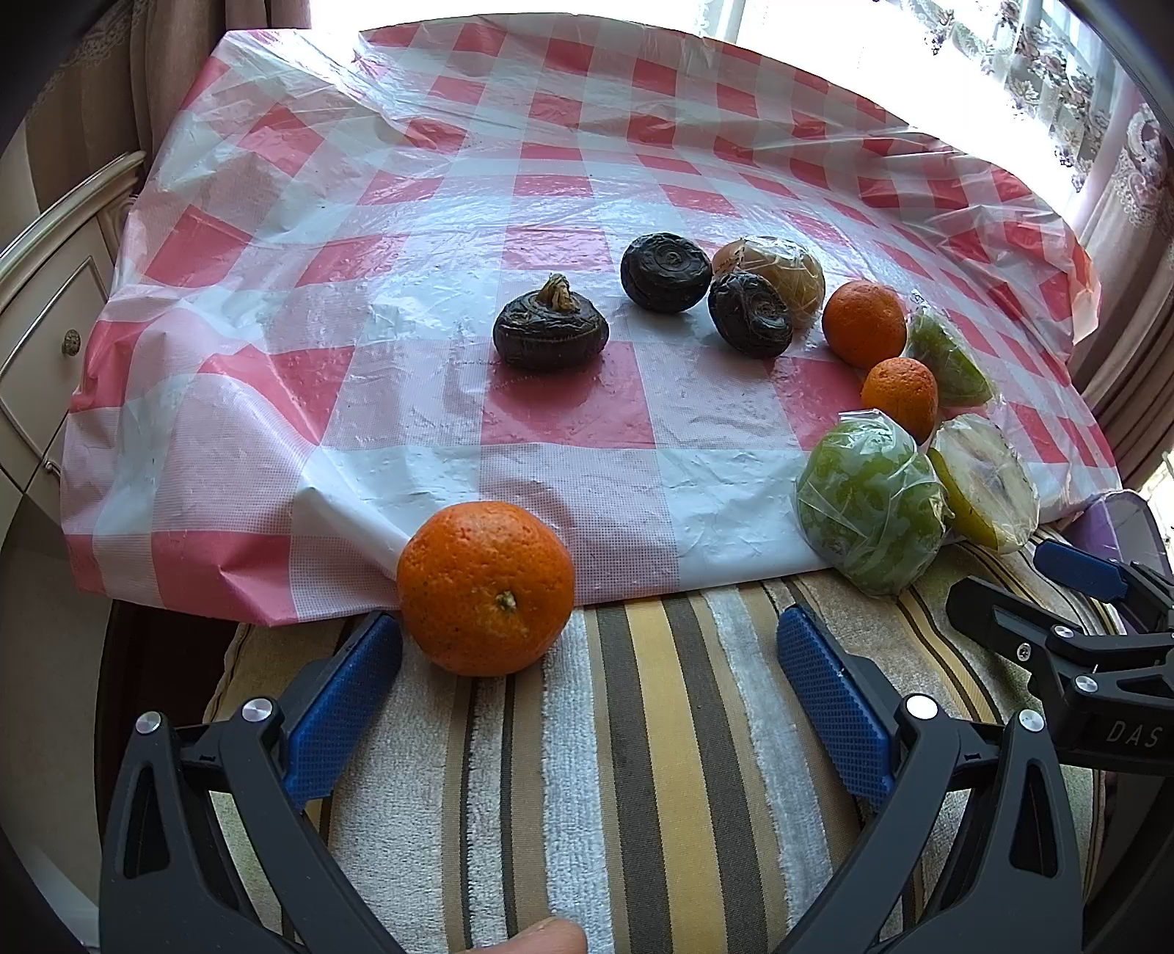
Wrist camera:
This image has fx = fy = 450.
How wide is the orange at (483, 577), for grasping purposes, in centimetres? Maybe 3.9 centimetres.
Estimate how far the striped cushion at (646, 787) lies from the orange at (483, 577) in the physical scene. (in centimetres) About 6.0 centimetres apart.
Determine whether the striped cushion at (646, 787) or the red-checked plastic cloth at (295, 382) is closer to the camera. The nearer one is the striped cushion.
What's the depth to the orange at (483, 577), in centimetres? About 8.8 centimetres from the camera.
